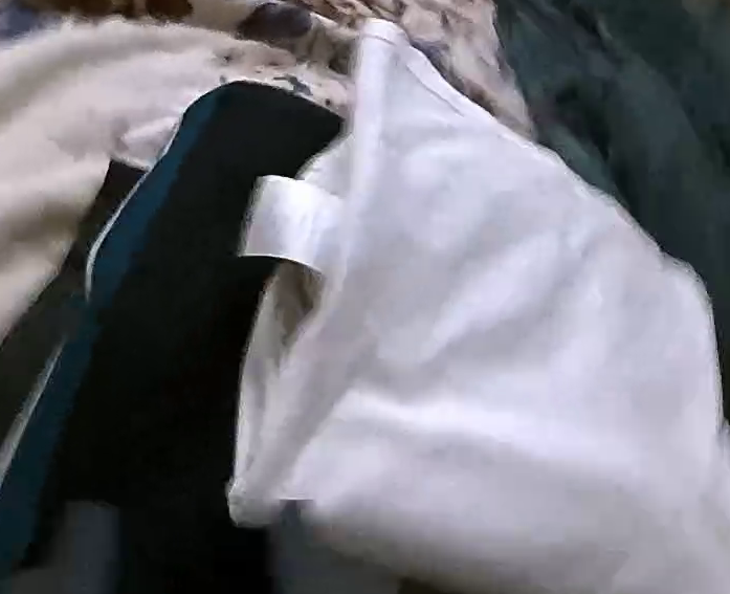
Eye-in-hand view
- What is the distance between the camera and the folded white garment seen at [482, 393]?
- 20.5 centimeters.
- How far does the camera sit from point [660, 9]?
- 73.4 centimeters.
